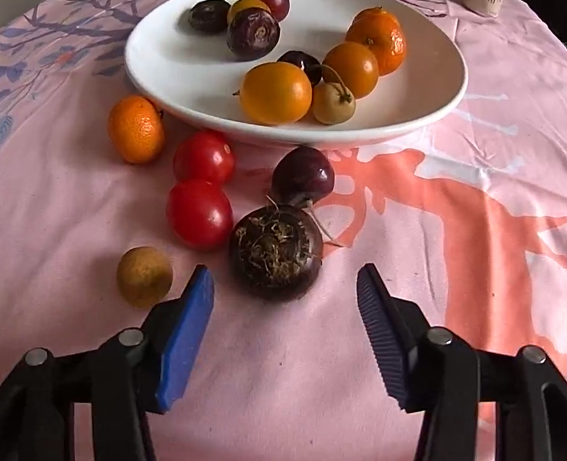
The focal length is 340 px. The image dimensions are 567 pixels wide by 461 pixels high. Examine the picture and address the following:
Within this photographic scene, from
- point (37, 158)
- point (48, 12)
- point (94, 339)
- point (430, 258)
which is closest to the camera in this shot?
point (94, 339)

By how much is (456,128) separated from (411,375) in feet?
0.638

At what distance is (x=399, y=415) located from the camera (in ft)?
0.378

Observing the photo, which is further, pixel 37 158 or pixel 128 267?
pixel 37 158

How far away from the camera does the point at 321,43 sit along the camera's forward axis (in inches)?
9.67

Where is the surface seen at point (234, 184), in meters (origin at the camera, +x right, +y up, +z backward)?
(-0.025, 0.024, -0.174)

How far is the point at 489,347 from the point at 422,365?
85 mm

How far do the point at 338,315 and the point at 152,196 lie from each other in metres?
0.109

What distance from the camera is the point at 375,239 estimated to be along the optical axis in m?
0.159

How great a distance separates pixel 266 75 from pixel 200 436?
0.174 m

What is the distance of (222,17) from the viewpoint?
0.235 m

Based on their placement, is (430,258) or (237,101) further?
(237,101)

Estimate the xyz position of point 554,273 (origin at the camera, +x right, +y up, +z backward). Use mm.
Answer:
(153, -31, -145)

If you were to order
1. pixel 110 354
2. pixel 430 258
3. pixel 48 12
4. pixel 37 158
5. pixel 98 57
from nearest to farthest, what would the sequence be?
pixel 110 354 → pixel 430 258 → pixel 37 158 → pixel 98 57 → pixel 48 12

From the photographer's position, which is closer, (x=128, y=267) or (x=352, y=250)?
(x=128, y=267)

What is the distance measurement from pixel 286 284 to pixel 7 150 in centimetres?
22.2

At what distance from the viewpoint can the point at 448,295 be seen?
0.144 metres

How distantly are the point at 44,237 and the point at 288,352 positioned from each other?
139 millimetres

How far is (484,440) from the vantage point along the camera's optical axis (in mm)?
104

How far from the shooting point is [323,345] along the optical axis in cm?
13.3

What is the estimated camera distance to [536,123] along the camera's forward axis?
21.5 centimetres

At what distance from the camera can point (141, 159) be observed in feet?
0.544

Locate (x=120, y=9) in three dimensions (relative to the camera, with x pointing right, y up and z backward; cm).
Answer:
(-20.4, 26.3, -31.0)
